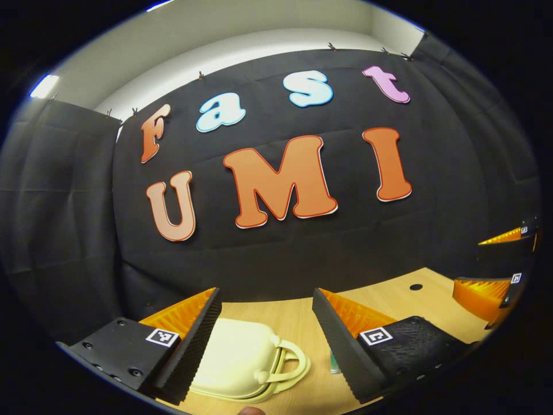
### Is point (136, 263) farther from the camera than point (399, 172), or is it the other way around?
Point (136, 263)

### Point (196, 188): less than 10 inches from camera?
No

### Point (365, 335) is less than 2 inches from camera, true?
No

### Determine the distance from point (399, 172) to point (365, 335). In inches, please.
28 inches

